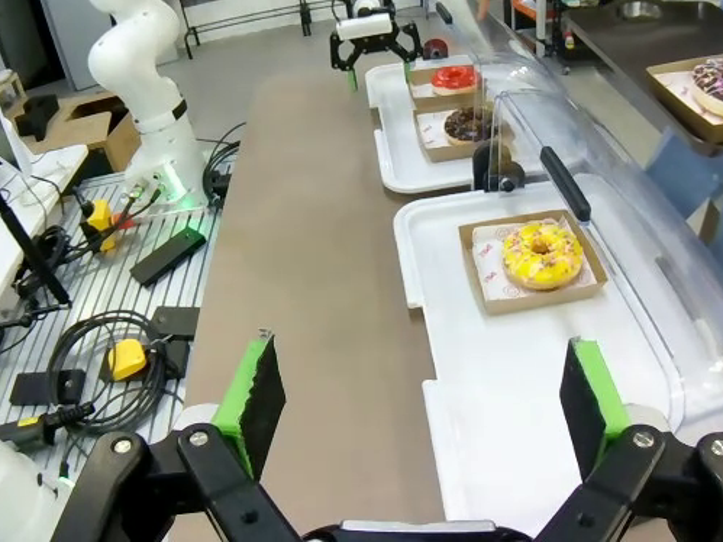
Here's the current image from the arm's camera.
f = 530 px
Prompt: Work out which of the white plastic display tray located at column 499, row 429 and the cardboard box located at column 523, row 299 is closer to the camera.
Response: The white plastic display tray

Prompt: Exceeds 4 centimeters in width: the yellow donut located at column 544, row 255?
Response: Yes

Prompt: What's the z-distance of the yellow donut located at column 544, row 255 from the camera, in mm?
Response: 577 millimeters

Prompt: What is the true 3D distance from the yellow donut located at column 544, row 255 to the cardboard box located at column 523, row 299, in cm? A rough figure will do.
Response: 6 centimeters

